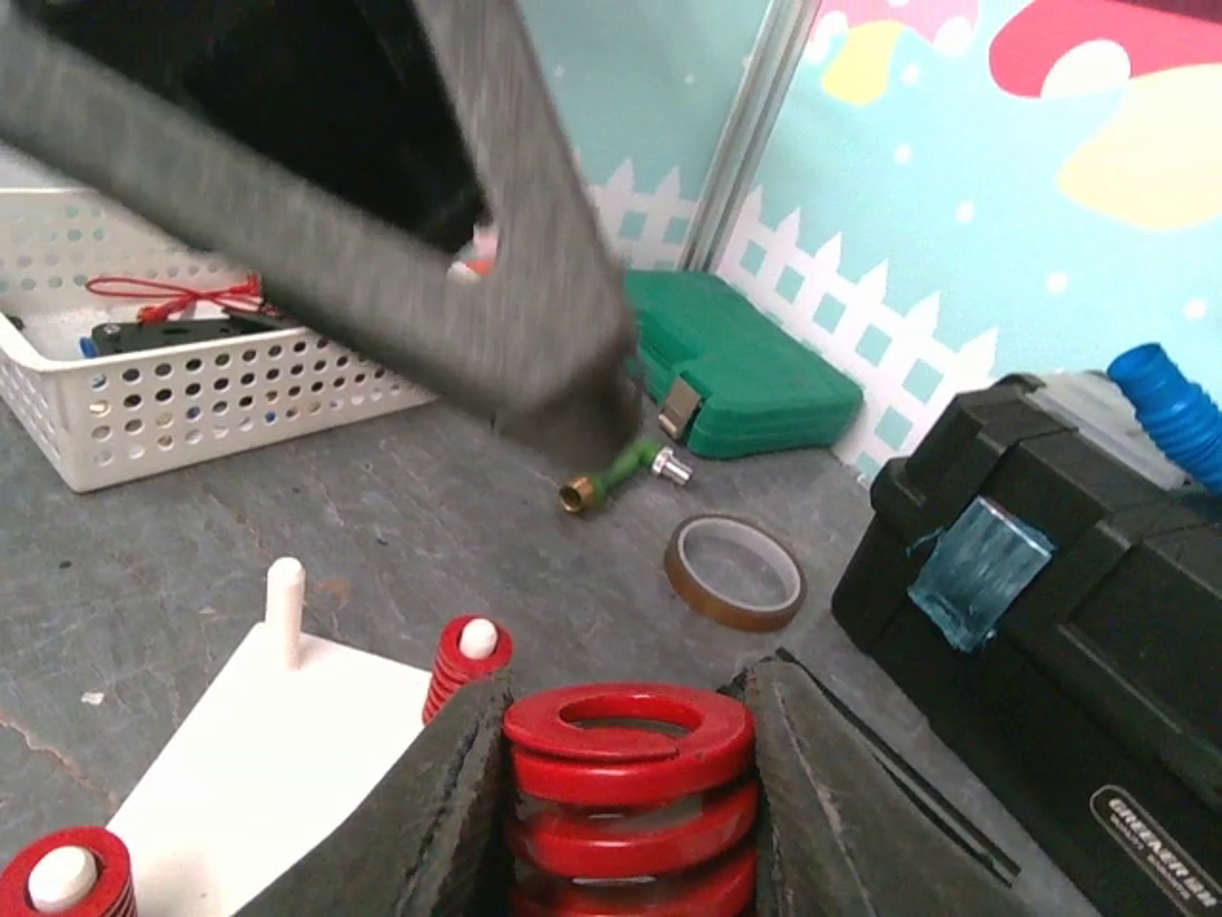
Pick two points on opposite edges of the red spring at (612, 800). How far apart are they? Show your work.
Actual span ≈ 2.5 cm
Edge pixels: (522, 800), (757, 800)
Span in the image = 757 - 522 = 235 px
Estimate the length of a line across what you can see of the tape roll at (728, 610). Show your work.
Actual span ≈ 9.0 cm
Edge pixels: (670, 541), (801, 607)
Span in the image = sqrt((801 - 670)^2 + (607 - 541)^2) = 147 px
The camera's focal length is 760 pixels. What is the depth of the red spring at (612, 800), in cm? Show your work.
Distance from the camera = focal length * actual span / span in the image = 760 * 2.5 / 235 = 8.1 cm
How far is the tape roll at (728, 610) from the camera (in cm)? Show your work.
Distance from the camera = focal length * actual span / span in the image = 760 * 9.0 / 147 = 46.5 cm
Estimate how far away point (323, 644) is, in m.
0.347
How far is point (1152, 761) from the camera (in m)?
0.328
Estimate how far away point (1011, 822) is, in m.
0.397
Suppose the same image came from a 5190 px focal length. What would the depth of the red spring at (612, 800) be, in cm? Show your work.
Distance from the camera = focal length * actual span / span in the image = 5190 * 2.5 / 235 = 55.2 cm
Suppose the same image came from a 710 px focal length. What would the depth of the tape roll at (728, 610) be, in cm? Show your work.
Distance from the camera = focal length * actual span / span in the image = 710 * 9.0 / 147 = 43.5 cm
